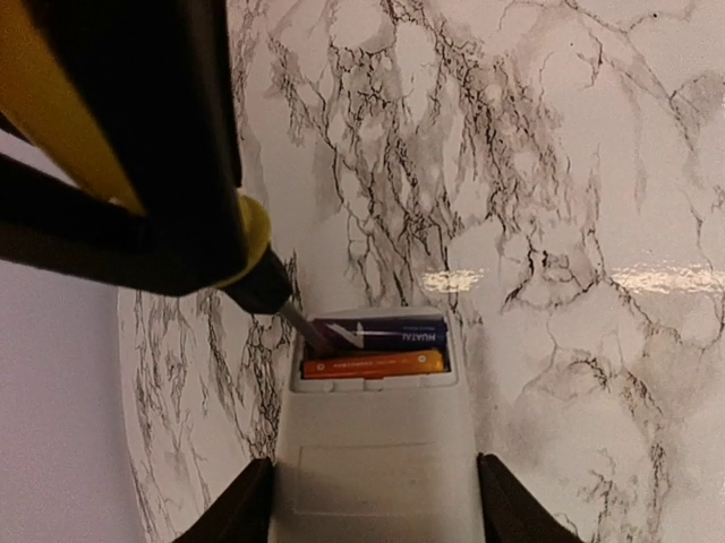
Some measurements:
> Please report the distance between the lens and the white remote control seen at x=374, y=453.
around 89 millimeters
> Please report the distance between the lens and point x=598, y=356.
around 140 millimeters
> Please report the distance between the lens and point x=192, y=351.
around 303 millimeters
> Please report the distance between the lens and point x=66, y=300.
around 375 millimeters
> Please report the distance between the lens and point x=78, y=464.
around 363 millimeters
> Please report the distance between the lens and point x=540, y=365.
around 154 millimeters
